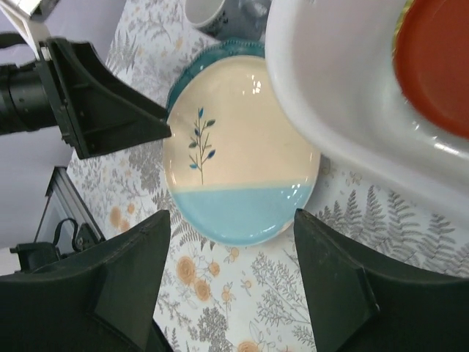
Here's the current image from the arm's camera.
**For this image, determine the depth of the red plate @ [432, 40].**
24.0 centimetres.

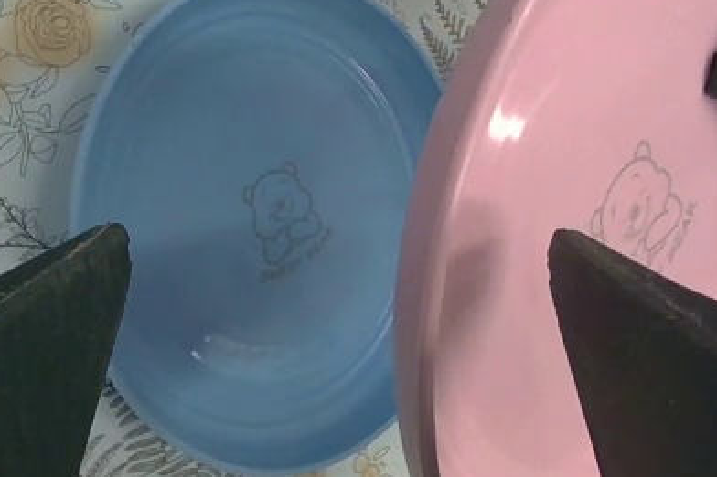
**For this image, determine the depth of the blue plate @ [255, 134].**
29.7 centimetres.

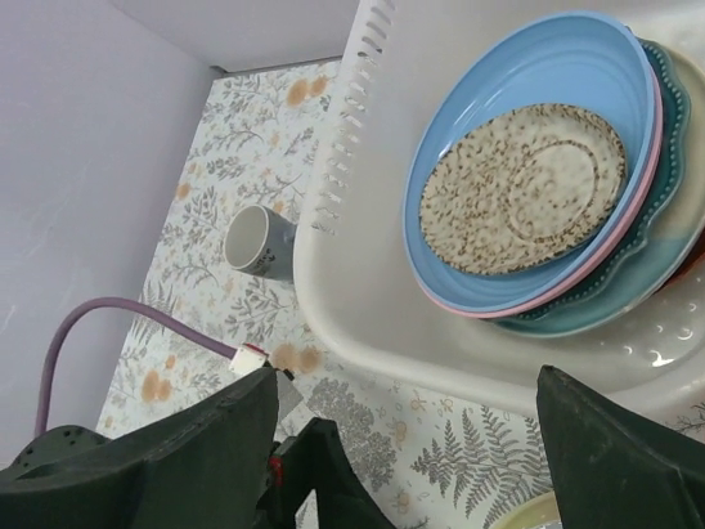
**For this image, determine the depth of the scalloped teal plate @ [667, 180].**
26.9 centimetres.

